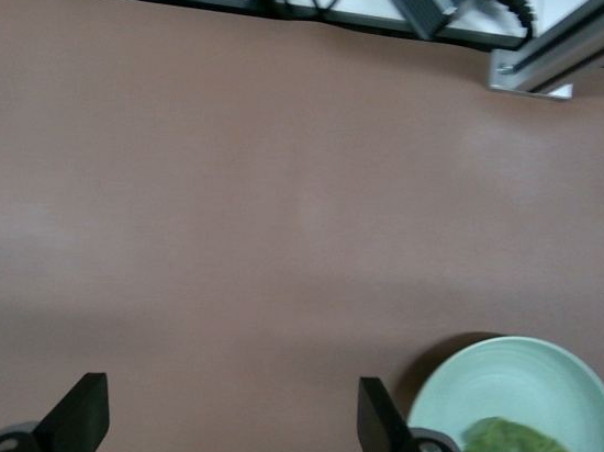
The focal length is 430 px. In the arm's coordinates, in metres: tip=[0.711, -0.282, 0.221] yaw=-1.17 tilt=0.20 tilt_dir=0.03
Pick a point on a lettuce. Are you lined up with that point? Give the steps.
Lettuce: pixel (515, 442)
Spot straight below the gripper: (232, 328)
Error right in the picture ~ 0.255 m
Error up in the picture ~ -0.109 m
Picture right, in the arm's axes = (cos(yaw), sin(yaw)) = (cos(-1.17), sin(-1.17)) = (0.390, -0.921)
Picture up, in the arm's axes = (-sin(yaw), cos(yaw)) = (0.921, 0.390)
Move = error right * picture right + error up * picture up = 0.255 * (0.390, -0.921) + (-0.109) * (0.921, 0.390) = (-0.001, -0.277) m
New position = tip + move = (0.711, -0.282) + (-0.001, -0.277) = (0.710, -0.559) m
Distance to move = sqrt((-0.001)**2 + (-0.277)**2) = 0.277 m
Lined up (within 0.02 m)? 0.277 >= 0.02, so no
